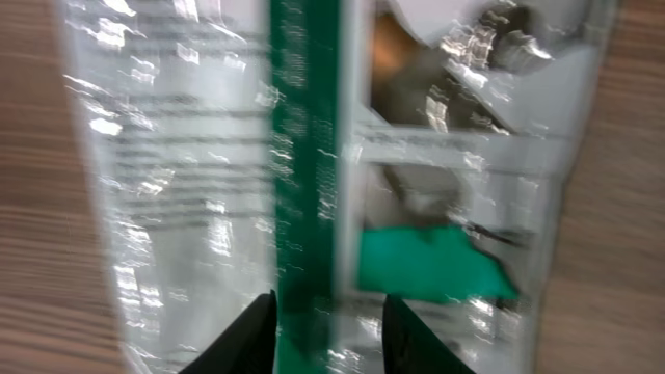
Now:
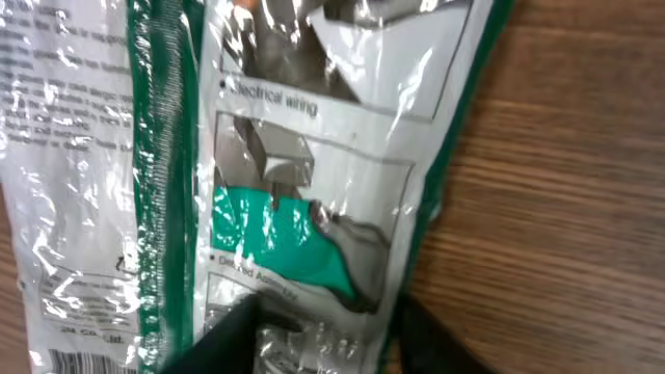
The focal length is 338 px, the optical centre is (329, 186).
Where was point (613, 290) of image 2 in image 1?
[611, 303]
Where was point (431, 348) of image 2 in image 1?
on the gripper
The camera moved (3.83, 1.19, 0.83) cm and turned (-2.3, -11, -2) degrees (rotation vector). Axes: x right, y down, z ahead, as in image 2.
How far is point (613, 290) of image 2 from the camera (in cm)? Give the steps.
Match in image 1: (611, 303)
Lens distortion: small
With the camera's turn undone = (611, 303) rotated by (2.3, 11, 2) degrees = (732, 324)
Shift in x = 732 - 613 = 119 px
Pixels from centre = 732 - 329 = 403 px
Depth = (focal length * move right - pixels from centre * move ahead) / shift = (338 * 3.83 - 403 * 0.83) / 119 = (1294.54 - 334.49) / 119 = 960.05 / 119 = 8.1 cm
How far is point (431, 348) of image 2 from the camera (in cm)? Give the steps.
Match in image 1: it moves with the camera, so can't triangulate
Depth by eye: about 6.5 cm
